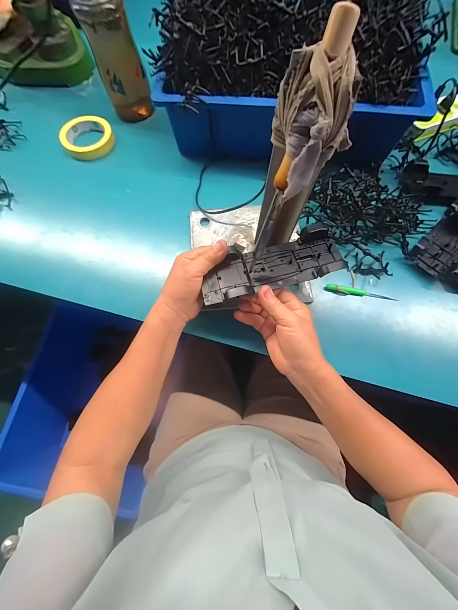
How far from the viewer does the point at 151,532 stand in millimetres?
235

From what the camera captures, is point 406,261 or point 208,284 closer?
point 208,284

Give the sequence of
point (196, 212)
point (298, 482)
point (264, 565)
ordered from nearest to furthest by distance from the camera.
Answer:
point (264, 565) < point (298, 482) < point (196, 212)

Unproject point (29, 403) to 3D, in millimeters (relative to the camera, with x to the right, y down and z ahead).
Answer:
(-632, 312, 738)

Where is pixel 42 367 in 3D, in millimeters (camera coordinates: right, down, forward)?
(-614, 208, 770)

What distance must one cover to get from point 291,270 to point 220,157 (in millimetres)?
308

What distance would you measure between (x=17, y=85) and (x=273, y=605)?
3.169ft

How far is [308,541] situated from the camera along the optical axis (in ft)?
0.661

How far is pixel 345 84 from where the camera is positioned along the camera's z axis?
0.548 feet

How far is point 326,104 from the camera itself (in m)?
0.173

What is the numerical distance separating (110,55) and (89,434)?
0.621 meters

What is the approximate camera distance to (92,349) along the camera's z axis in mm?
862

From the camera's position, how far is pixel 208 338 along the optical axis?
36.4 centimetres

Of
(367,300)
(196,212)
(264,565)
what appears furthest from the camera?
(196,212)

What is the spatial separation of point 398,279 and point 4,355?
4.899ft

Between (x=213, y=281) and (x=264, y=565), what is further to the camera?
(x=213, y=281)

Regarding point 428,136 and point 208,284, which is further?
point 428,136

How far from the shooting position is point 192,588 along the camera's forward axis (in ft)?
0.556

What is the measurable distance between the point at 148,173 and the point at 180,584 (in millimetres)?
584

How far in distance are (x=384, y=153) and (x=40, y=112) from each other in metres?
0.732

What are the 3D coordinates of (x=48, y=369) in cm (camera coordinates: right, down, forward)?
(-60.1, 21.6, 77.7)

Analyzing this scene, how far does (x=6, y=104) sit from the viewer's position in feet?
1.728

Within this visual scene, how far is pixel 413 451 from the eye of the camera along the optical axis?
283mm
